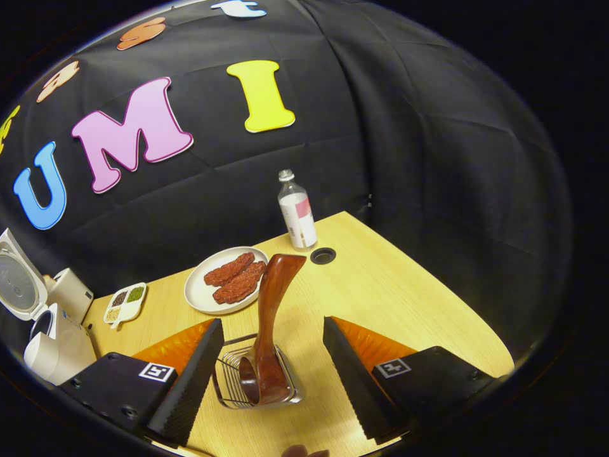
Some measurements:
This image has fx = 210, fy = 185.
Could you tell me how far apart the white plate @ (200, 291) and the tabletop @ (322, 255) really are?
28.2 cm
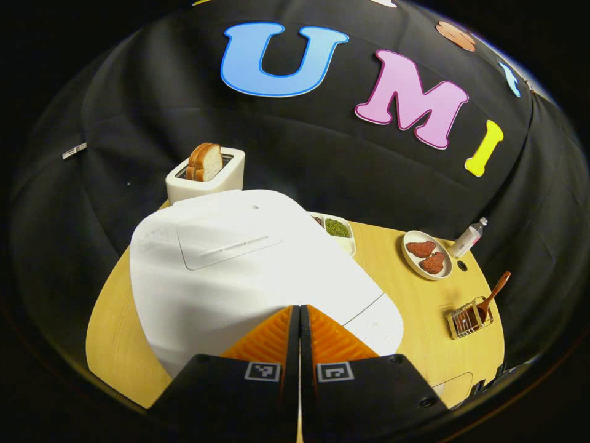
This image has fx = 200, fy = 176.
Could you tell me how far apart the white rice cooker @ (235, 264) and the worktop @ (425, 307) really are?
47.5 cm
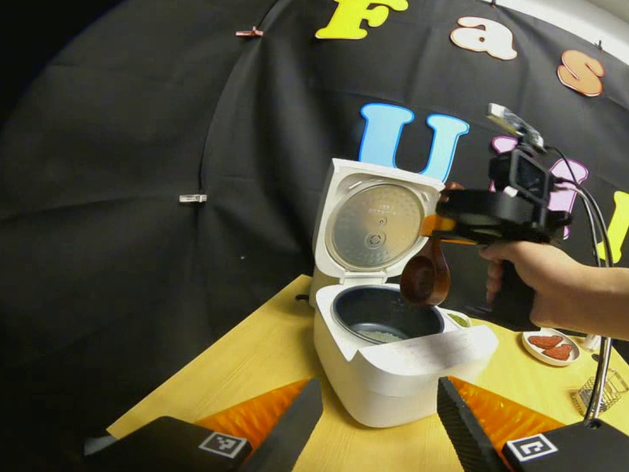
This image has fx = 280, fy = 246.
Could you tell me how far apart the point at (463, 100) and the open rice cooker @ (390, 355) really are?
84.4 cm
